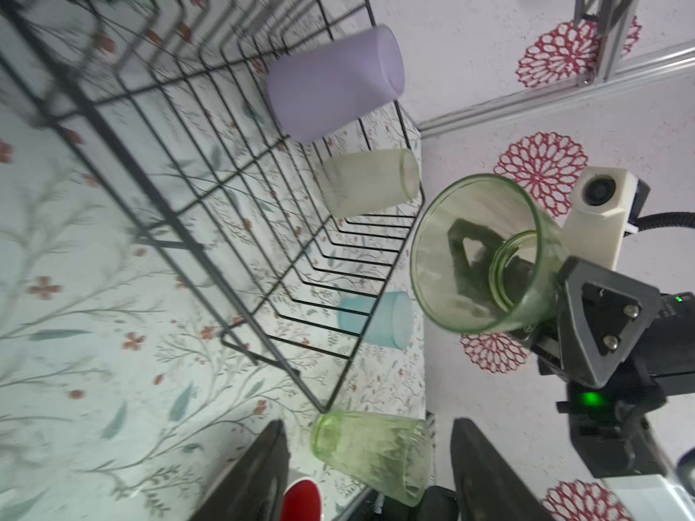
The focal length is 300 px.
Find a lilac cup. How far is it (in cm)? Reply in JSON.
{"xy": [329, 84], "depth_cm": 29.8}
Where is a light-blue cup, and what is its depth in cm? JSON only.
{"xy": [391, 326], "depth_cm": 39.6}
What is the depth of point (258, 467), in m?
0.07
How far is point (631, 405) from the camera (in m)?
0.25
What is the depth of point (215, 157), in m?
0.29
